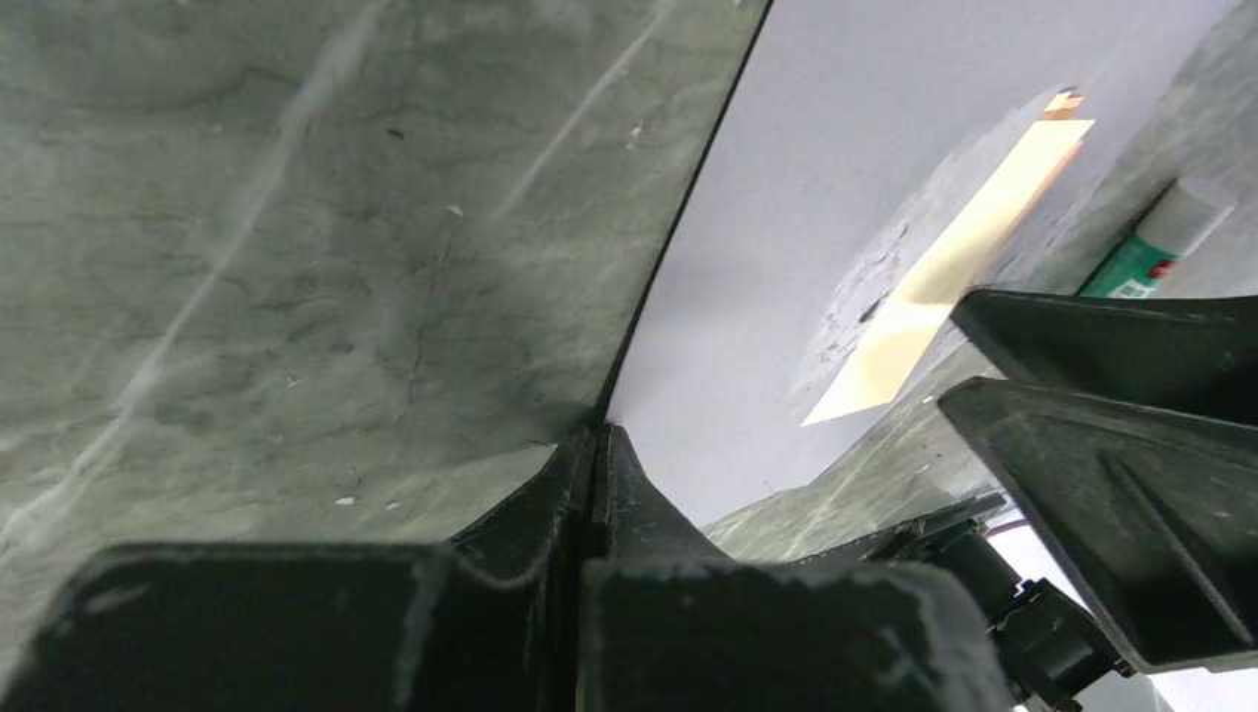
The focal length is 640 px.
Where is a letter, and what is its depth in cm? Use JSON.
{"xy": [950, 267], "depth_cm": 18.7}
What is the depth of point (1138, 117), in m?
0.180
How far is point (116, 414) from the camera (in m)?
0.089
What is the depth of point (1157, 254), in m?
0.240
